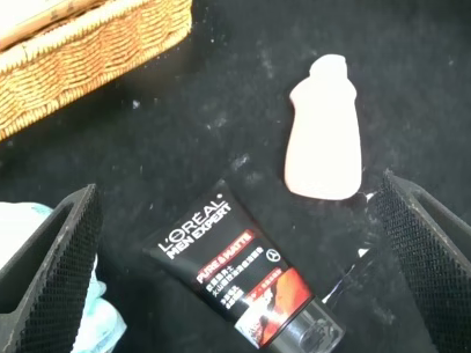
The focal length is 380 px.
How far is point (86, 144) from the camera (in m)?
0.263
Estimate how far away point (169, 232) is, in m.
0.252
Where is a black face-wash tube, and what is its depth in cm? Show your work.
Position in the image: (214, 251)
Edge pixels: (220, 313), (284, 260)
Apparent size = sqrt((284 - 220)^2 + (313 - 260)^2) = 83 px
True size ≈ 5.0 cm
Depth = focal length * true size / apparent size = 380 * 5.0 / 83 = 22.9 cm
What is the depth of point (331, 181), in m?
0.259
